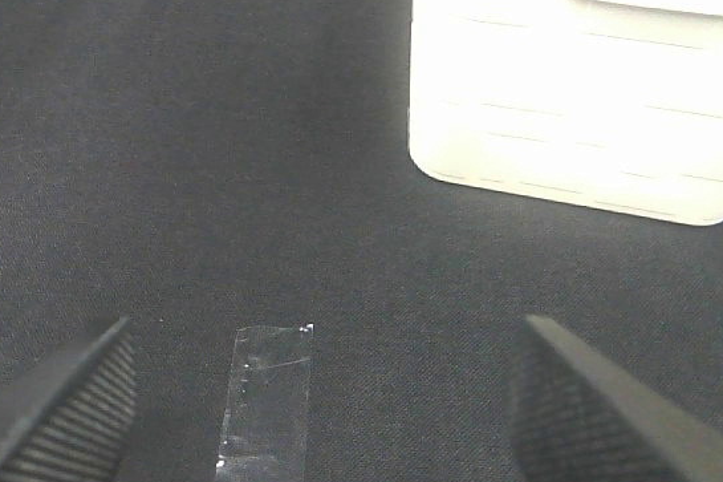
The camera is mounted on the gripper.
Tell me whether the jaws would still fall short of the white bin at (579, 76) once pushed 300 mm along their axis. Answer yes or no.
No
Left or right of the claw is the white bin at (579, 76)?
right
